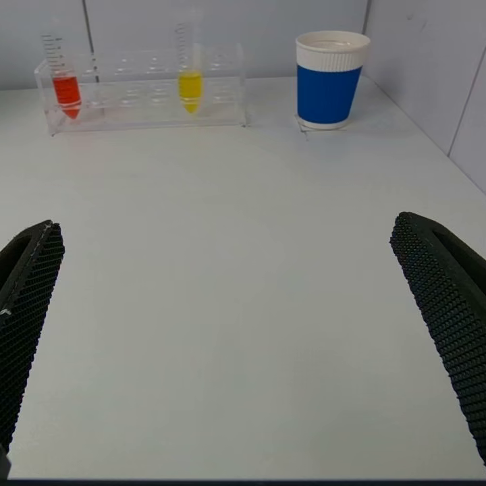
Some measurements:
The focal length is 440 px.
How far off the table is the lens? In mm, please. 215 mm
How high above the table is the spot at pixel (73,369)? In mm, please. 0 mm
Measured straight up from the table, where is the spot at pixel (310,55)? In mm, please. 83 mm
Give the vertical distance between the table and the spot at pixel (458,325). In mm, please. 142 mm
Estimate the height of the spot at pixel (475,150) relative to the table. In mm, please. 24 mm
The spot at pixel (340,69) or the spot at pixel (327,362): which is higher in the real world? the spot at pixel (340,69)
